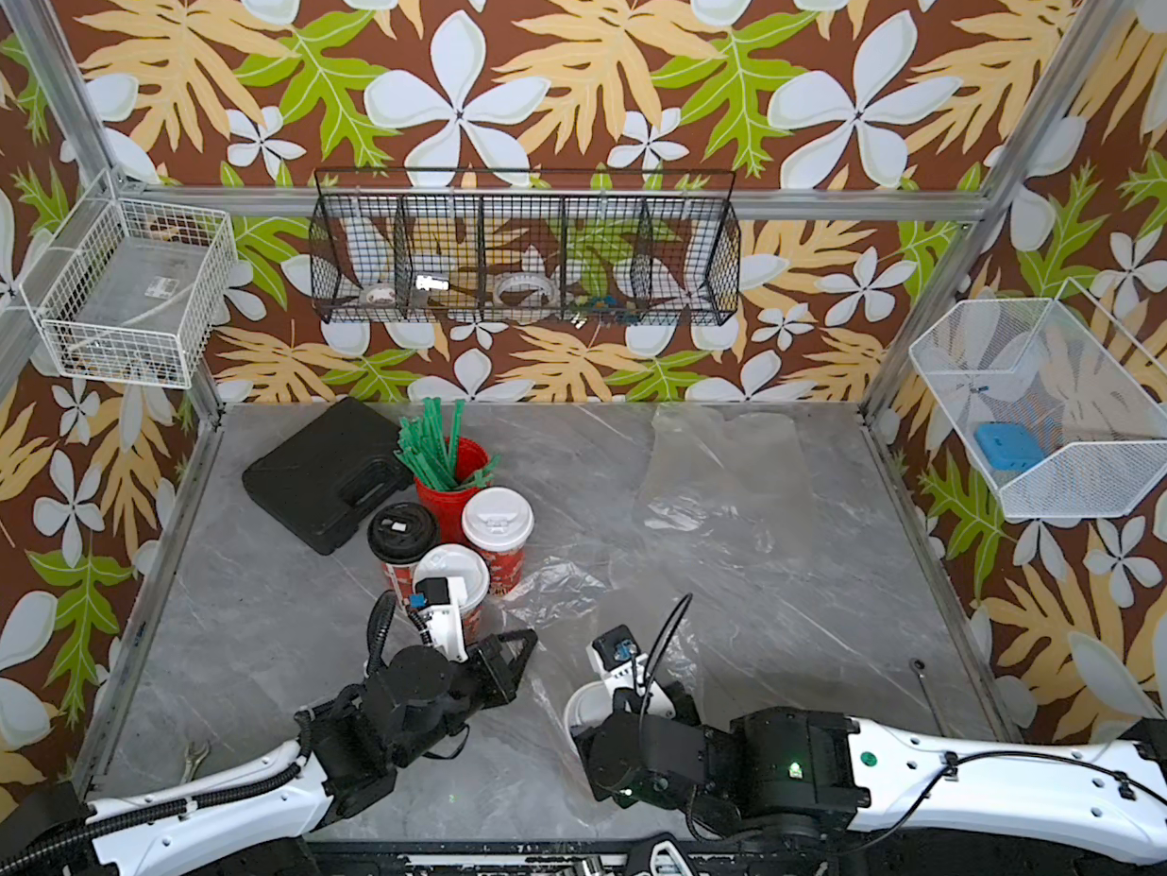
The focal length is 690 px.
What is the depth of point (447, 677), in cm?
60.7
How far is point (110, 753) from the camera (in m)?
0.87
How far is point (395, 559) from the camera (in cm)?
84.0
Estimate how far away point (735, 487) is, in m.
1.08
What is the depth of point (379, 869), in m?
0.78
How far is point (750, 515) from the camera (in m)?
1.08
